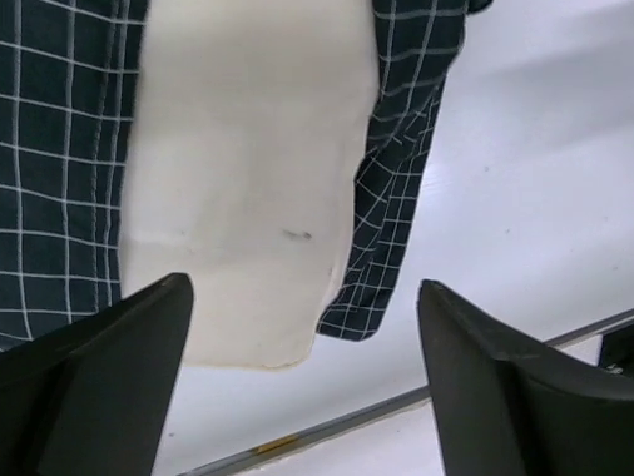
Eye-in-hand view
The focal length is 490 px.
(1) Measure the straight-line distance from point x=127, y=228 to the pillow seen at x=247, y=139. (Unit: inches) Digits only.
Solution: 2.5
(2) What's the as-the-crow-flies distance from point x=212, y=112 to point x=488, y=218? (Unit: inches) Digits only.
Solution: 10.0
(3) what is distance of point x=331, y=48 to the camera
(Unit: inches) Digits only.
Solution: 7.6
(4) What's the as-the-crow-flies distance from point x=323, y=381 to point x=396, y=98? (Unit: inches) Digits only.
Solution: 10.1
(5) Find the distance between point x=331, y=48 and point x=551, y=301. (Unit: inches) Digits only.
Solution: 13.8
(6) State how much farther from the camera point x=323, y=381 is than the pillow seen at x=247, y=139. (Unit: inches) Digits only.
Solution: 7.9
